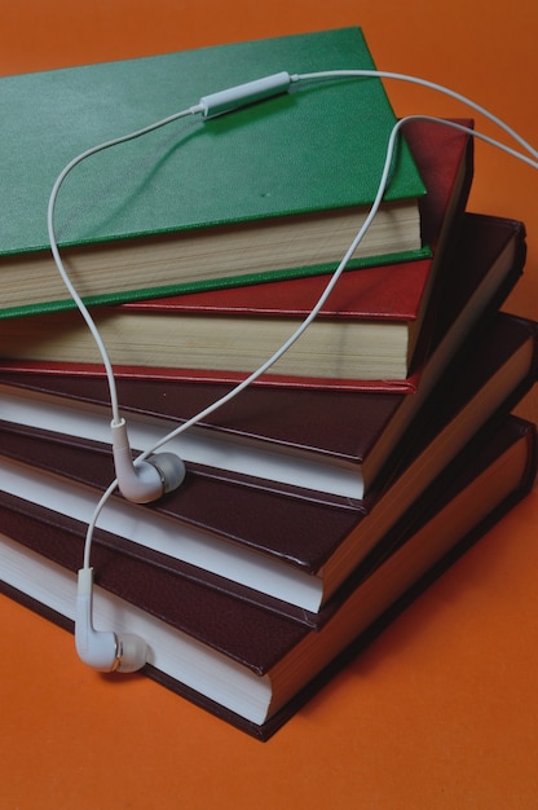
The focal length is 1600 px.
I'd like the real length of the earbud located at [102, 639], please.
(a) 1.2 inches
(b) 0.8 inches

a

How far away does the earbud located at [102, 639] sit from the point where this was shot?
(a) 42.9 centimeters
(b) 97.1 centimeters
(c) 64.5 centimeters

a

